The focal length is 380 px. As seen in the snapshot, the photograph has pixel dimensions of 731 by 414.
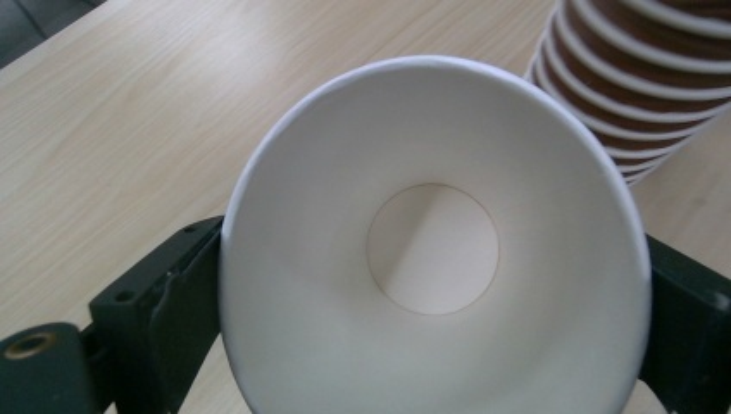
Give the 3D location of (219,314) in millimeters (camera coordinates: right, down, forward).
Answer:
(-31, 23, 79)

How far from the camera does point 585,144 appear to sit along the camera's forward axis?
0.07m

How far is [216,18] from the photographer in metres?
0.30

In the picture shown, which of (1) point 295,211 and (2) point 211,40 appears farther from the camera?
(2) point 211,40

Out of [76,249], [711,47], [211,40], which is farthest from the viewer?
[211,40]

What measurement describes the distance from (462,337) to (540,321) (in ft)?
0.07

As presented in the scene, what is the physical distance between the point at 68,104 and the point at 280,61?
0.16 metres

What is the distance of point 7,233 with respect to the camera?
0.763 feet

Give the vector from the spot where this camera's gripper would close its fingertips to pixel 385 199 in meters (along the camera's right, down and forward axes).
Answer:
(-0.004, -0.010, -0.003)

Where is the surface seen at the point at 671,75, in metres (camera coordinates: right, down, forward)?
(0.111, -0.048, 0.135)

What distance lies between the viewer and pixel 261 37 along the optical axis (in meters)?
0.29

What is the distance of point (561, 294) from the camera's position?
81 mm

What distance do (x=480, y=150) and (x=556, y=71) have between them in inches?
4.42

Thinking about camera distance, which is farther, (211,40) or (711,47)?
(211,40)

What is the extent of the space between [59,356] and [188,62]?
0.28 m

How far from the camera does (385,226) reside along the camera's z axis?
114 mm

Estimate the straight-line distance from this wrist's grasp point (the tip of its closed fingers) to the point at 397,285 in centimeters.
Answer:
1.7

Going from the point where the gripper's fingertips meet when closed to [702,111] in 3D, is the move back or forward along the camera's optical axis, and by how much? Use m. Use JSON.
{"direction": "forward", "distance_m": 0.036}

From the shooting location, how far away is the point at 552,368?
7.5cm

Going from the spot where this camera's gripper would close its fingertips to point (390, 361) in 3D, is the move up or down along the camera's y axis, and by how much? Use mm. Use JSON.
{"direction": "down", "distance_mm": 32}

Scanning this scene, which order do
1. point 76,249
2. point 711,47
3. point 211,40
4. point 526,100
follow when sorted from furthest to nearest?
1. point 211,40
2. point 76,249
3. point 711,47
4. point 526,100

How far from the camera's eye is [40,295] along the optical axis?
0.22m

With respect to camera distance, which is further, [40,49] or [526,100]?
[40,49]

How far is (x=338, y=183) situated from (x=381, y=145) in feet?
0.05

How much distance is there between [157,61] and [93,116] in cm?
6.2

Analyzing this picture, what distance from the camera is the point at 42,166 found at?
9.92 inches

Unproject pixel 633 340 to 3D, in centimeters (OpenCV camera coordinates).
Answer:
(4.6, 2.3, 6.3)
